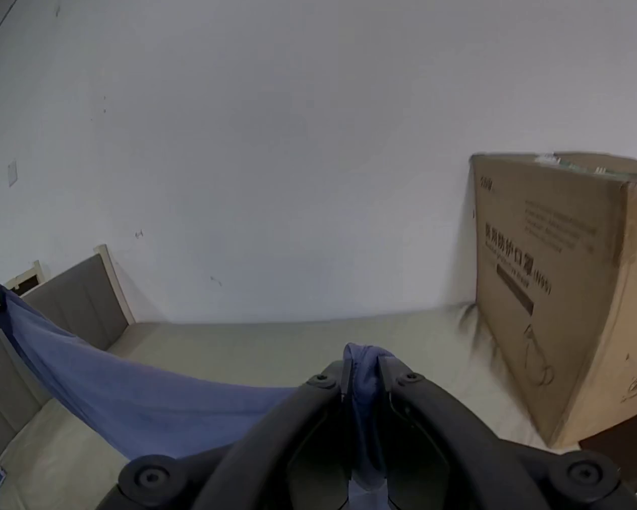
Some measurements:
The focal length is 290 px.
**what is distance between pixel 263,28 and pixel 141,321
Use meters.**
Around 1.259 metres.

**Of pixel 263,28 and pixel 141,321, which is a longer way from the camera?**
Pixel 141,321.

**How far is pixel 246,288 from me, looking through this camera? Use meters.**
Around 1.003 metres.

